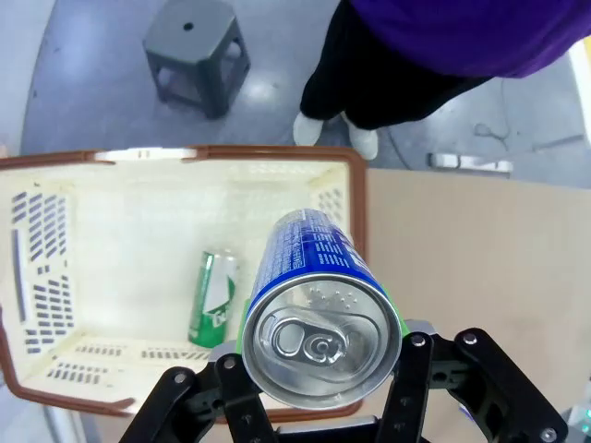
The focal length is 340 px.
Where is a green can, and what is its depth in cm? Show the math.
Location: (214, 297)
Edges: (194, 296), (230, 302)
Size in the image = √((230 − 194)² + (302 − 296)²) = 36 px
True size ≈ 4.8 cm
Depth = focal length × true size ÷ size in the image = 340 × 4.8 ÷ 36 = 45.3 cm
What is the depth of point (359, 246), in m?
0.283
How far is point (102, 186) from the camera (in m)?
0.435
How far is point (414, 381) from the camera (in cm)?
8.5
